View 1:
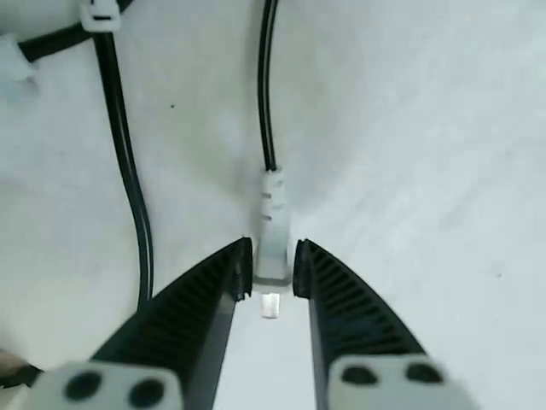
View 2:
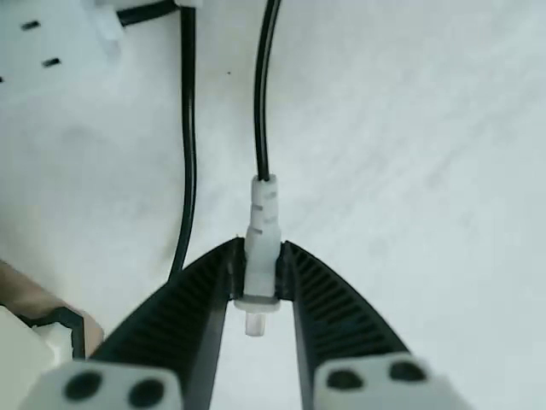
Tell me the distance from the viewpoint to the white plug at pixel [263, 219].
Approx. 129 mm.
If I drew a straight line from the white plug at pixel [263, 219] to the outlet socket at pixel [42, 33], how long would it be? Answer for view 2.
Approx. 101 mm.
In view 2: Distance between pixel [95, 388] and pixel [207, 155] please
Approx. 112 mm.
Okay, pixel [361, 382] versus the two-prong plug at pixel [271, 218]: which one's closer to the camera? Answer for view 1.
Pixel [361, 382].
